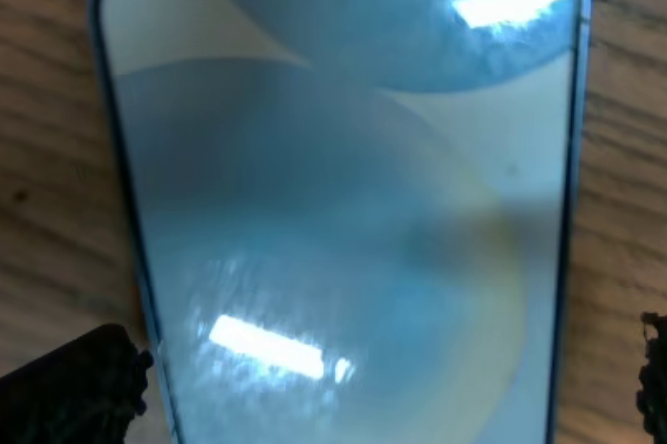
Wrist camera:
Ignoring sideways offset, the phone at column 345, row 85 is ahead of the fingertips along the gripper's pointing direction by 1.2 centimetres.
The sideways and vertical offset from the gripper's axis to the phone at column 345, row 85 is 0.7 centimetres left and 4.5 centimetres up.
